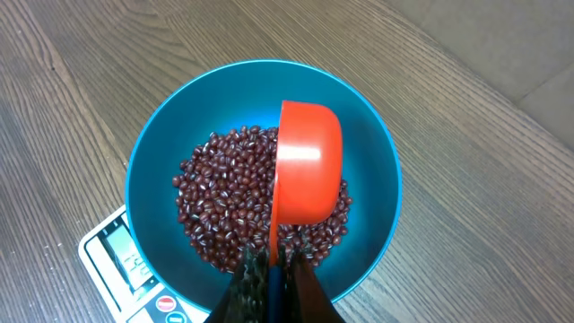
1. Depth reading at the point at <215, 257>?
Around 20.0 cm.
2. what is distance of the point at <462, 65> to the camera
It's 34.3 cm away.
3. Give me the depth of the point at <473, 122>.
I'd estimate 31.2 cm.
4. The point at <402, 107> is how far from the camera?
Its depth is about 31.8 cm.
5. What's the camera depth reading for the point at <541, 265>?
25.7 cm.
6. How far does the point at <261, 229> lie from the point of view of this shot?
Its depth is about 21.2 cm.
